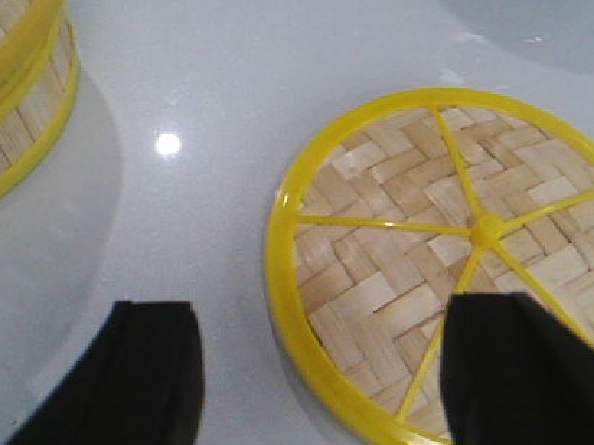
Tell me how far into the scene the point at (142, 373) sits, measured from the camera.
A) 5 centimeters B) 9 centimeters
B)
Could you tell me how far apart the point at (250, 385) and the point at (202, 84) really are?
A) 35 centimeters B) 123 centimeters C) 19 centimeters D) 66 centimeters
C)
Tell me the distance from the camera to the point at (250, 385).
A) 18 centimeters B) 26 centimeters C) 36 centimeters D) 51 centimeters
C)
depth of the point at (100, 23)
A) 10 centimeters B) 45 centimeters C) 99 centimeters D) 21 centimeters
B)
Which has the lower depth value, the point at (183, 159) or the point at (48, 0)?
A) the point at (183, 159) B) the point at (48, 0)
B)
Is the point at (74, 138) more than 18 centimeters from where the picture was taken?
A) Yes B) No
A)
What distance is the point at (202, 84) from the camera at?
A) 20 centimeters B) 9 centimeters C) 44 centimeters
C)
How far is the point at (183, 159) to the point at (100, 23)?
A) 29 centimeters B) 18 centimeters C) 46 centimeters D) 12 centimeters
D)
